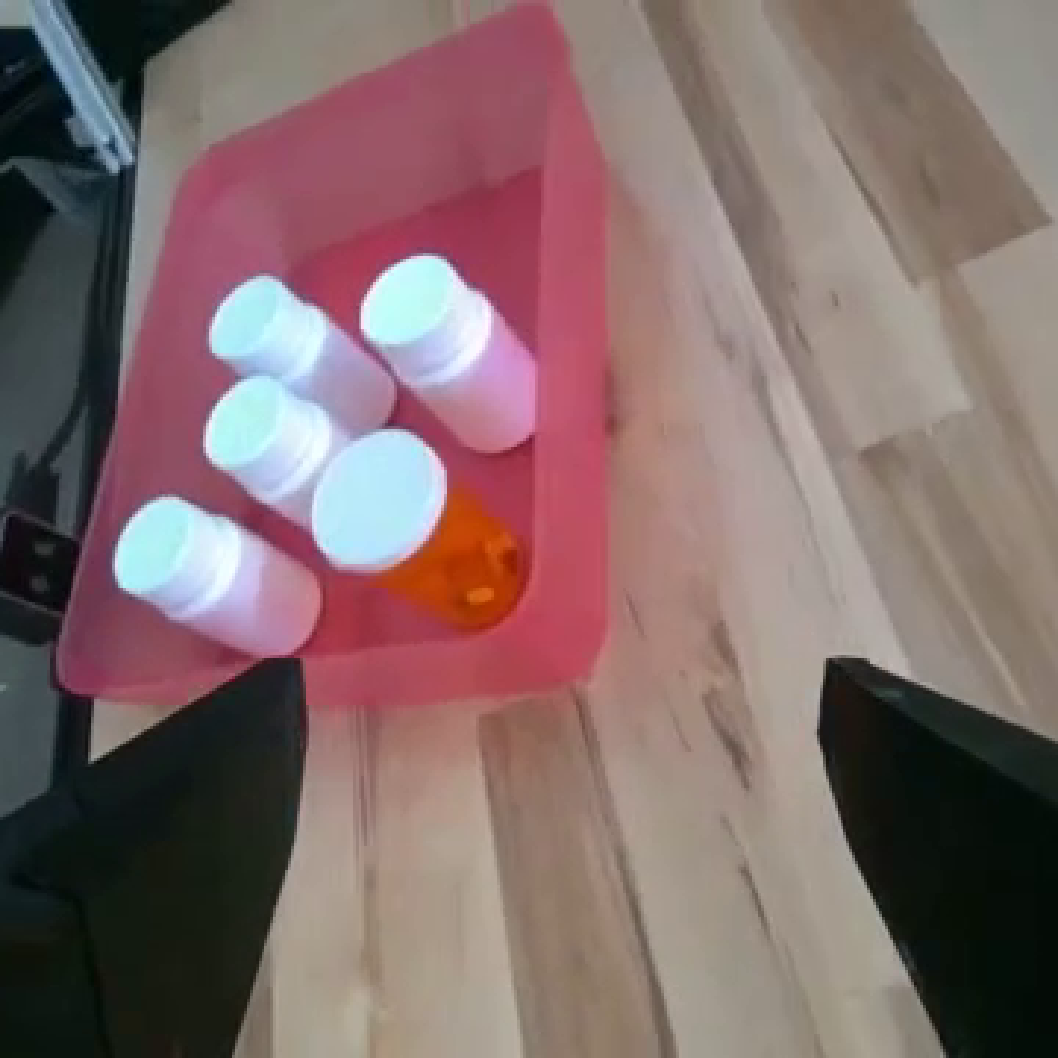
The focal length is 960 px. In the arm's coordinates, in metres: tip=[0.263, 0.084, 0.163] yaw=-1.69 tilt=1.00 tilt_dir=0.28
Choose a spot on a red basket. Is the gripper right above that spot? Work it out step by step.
Red basket: pixel (442, 157)
Going straight down, the gripper lands at: (889, 903)
Error right in the image ~ -0.116 m
Error up in the image ~ 0.310 m
Image right, in the arm's axes = (cos(yaw), sin(yaw)) = (cos(-1.69), sin(-1.69)) = (-0.119, -0.993)
Image up, in the arm's axes = (-sin(yaw), cos(yaw)) = (0.993, -0.119)
Move = error right * image right + error up * image up = -0.116 * (-0.119, -0.993) + 0.310 * (0.993, -0.119) = (0.322, 0.078) m
Goal = tip + move = (0.263, 0.084) + (0.322, 0.078) = (0.585, 0.162) m
Distance to move = sqrt(0.322**2 + 0.078**2) = 0.331 m
Lined up (within 0.02 m)? 0.331 >= 0.02, so no
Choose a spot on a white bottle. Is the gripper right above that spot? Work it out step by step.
White bottle: pixel (459, 362)
Going straight down, the gripper lands at: (889, 903)
Error right in the image ~ -0.090 m
Error up in the image ~ 0.168 m
Image right, in the arm's axes = (cos(yaw), sin(yaw)) = (cos(-1.69), sin(-1.69)) = (-0.119, -0.993)
Image up, in the arm's axes = (-sin(yaw), cos(yaw)) = (0.993, -0.119)
Move = error right * image right + error up * image up = -0.090 * (-0.119, -0.993) + 0.168 * (0.993, -0.119) = (0.178, 0.069) m
Goal = tip + move = (0.263, 0.084) + (0.178, 0.069) = (0.441, 0.153) m
Distance to move = sqrt(0.178**2 + 0.069**2) = 0.191 m
Lined up (within 0.02 m)? 0.191 >= 0.02, so no
